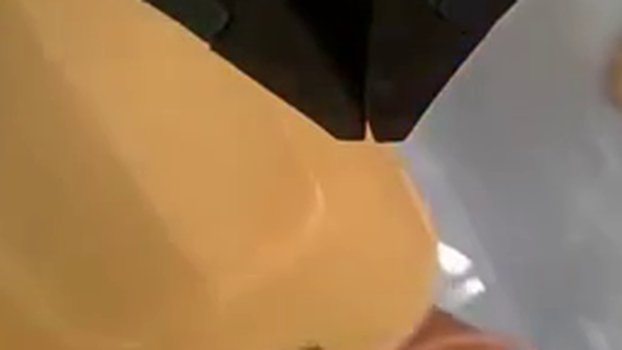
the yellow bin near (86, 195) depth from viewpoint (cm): 29
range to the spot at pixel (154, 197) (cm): 30
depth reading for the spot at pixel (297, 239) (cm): 31
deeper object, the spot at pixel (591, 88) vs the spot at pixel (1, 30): spot at pixel (591, 88)
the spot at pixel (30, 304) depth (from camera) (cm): 29
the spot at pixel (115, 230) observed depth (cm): 30
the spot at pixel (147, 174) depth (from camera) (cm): 30
